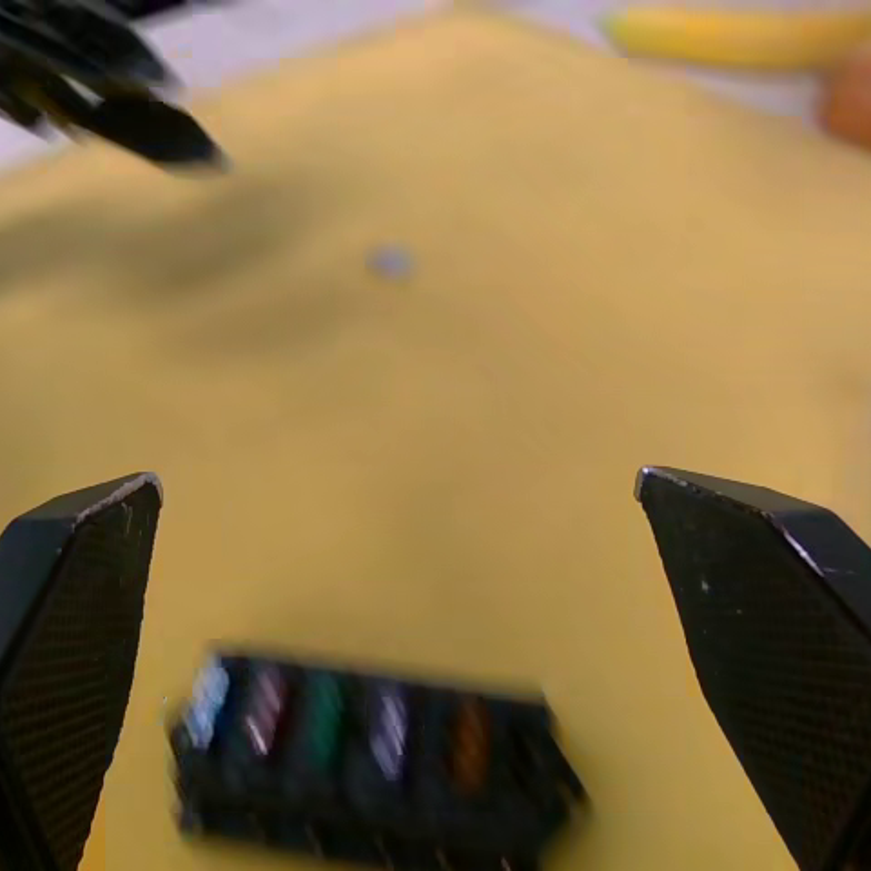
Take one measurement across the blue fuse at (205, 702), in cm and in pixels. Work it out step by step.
Physical span ≈ 2.0 cm
Edge pixels: (192, 745), (219, 662)
Span in pixels = √((219 − 192)² + (745 − 662)²) = 87 px
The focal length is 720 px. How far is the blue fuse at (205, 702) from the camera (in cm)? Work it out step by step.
Depth = focal length × physical span ÷ span in pixels = 720 × 2.0 ÷ 87 = 16.6 cm
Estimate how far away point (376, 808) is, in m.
0.16
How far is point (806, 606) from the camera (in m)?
0.07
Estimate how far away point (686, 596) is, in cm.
9.1
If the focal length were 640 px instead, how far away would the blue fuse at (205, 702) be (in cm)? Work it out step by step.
Depth = focal length × physical span ÷ span in pixels = 640 × 2.0 ÷ 87 = 14.7 cm
